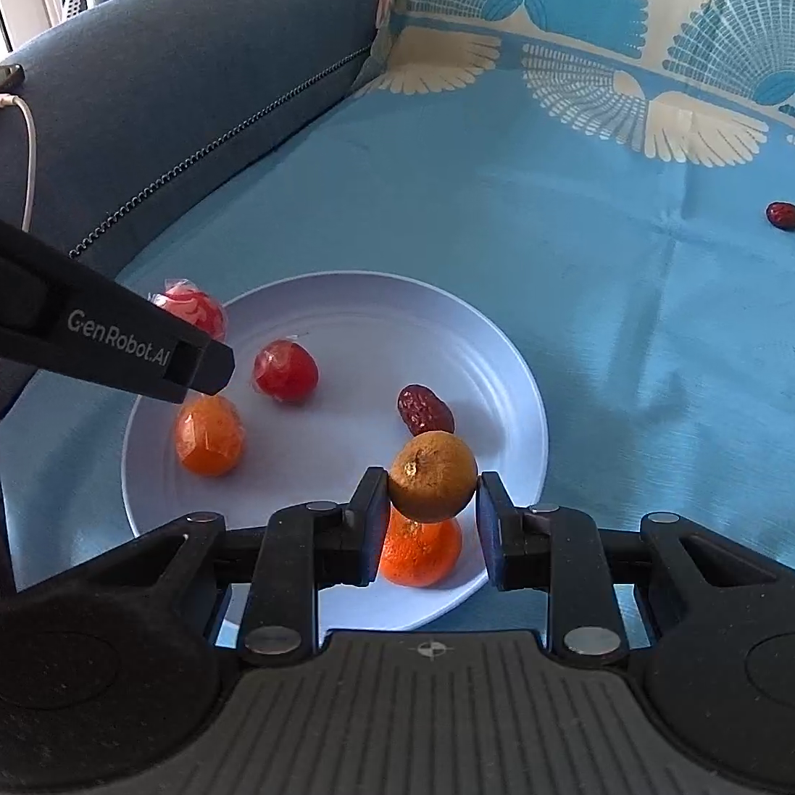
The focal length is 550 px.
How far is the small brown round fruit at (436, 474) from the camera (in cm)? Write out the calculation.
True size ≈ 2.4 cm
Endpoints: (400, 511), (466, 445)
Apparent size = √((466 − 400)² + (511 − 445)²) = 93 px
Distance = focal length × true size ÷ apparent size = 550 × 2.4 ÷ 93 = 14.2 cm
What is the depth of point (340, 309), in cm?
29.4
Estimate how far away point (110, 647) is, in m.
0.050
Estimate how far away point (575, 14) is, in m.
0.474
